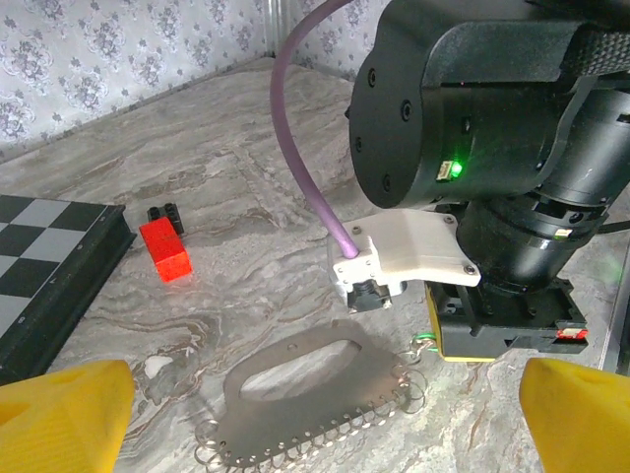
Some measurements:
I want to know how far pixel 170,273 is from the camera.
About 14.5in from the camera.
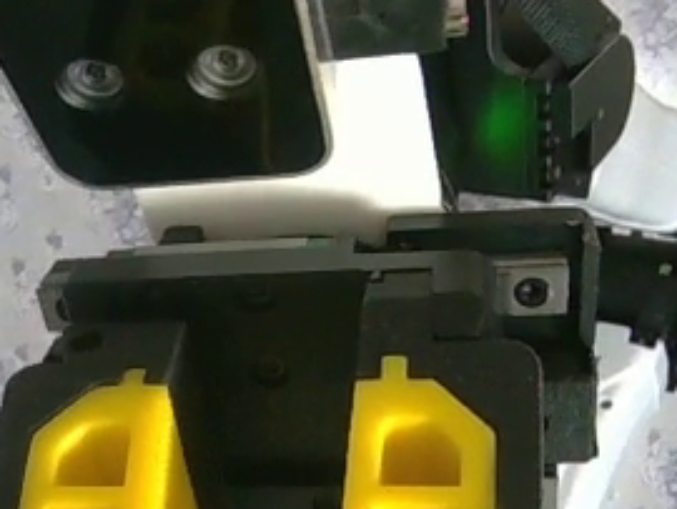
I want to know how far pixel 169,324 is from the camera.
About 6.1in from the camera.
